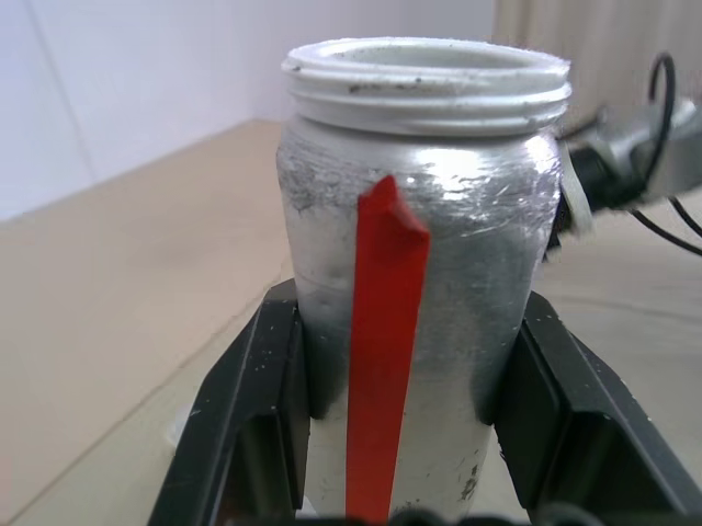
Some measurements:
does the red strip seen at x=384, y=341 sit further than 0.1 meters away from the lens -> no
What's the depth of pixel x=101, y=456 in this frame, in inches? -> 9.6 inches
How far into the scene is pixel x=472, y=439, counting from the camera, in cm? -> 8.0 centimeters
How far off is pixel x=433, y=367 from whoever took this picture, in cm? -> 6.6 centimeters
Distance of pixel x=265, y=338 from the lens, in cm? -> 7.0 centimeters
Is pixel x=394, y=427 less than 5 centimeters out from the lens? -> no
